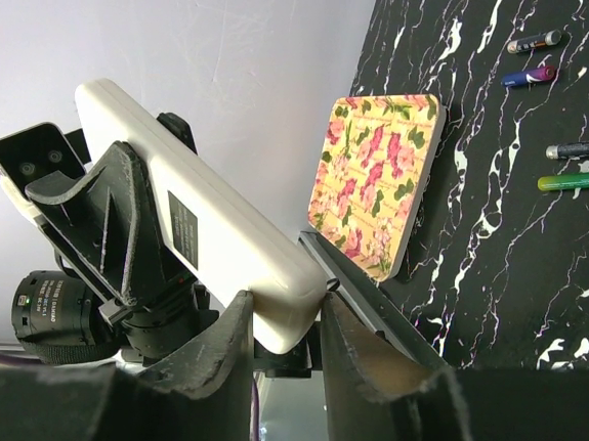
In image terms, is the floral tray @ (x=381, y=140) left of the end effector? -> Nope.
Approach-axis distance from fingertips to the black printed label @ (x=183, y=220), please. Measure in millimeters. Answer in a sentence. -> Ignoring sideways offset, the black printed label @ (x=183, y=220) is ahead of the fingertips along the approach axis by 25 mm.
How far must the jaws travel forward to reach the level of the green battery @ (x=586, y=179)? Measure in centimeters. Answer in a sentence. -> The green battery @ (x=586, y=179) lies ahead of the gripper tips, along the gripper axis, by 12.2 cm.
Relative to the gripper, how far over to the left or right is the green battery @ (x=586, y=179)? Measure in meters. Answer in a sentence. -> The left-right offset of the green battery @ (x=586, y=179) with respect to the end effector is 0.194 m right.
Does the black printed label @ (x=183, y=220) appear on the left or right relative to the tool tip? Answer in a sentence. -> To reach the black printed label @ (x=183, y=220), the hand has to go left.
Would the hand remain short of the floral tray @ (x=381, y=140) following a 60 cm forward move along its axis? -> Nope.
